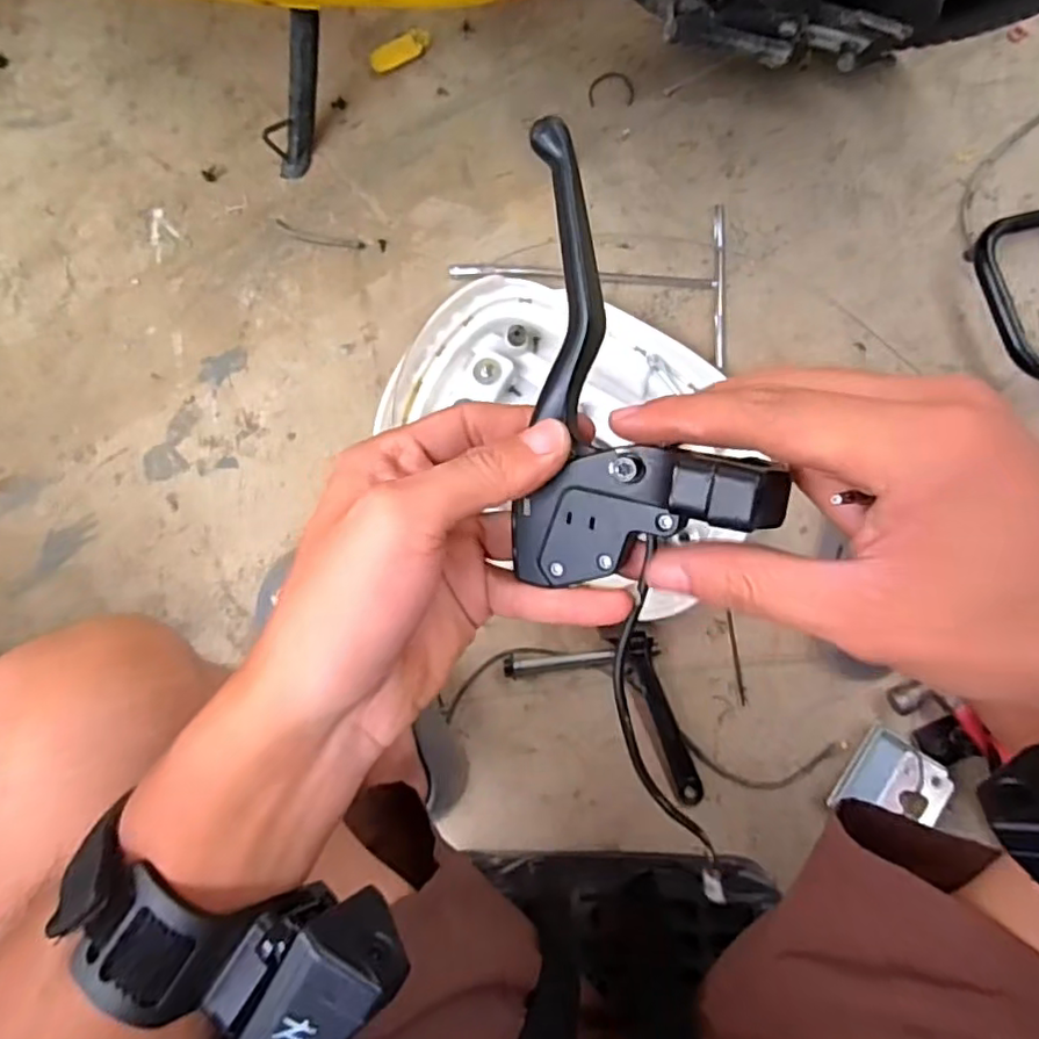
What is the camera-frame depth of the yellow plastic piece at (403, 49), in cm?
80.5
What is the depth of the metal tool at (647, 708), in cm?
66.6
